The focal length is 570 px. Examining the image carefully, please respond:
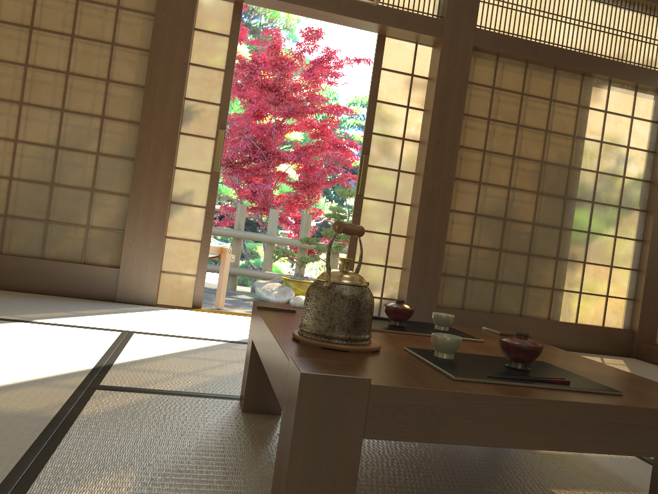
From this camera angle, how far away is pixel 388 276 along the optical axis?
4447 millimetres

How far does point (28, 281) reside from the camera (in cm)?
375

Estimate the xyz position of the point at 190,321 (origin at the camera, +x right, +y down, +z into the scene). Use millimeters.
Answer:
(-842, 451, 3465)

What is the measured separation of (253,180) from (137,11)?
428cm

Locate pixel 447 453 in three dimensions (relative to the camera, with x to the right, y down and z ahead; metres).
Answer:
(0.36, 0.62, 1.73)

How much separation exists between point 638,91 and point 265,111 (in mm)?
4453

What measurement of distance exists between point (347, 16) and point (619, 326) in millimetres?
3334

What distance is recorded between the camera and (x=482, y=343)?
1.75 m

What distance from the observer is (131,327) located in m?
3.02

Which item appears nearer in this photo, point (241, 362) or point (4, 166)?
point (241, 362)

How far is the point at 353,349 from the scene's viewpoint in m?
1.30

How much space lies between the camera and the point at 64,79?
380 cm

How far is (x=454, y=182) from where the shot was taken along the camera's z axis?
4.42m

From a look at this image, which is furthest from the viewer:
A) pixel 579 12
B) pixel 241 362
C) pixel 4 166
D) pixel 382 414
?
pixel 579 12

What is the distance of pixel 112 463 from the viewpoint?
1.33 metres

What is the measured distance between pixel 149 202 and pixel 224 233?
9.00 ft

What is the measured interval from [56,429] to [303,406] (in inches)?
33.8

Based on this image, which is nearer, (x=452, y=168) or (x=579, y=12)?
(x=452, y=168)

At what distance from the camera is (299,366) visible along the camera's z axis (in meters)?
1.04

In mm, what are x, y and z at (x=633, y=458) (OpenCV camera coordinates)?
(1035, 718, 1938)

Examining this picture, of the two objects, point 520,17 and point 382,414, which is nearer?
point 382,414

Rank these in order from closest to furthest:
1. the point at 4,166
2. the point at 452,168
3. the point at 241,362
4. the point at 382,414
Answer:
the point at 382,414
the point at 241,362
the point at 4,166
the point at 452,168

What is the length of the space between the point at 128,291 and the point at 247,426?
2.41 metres
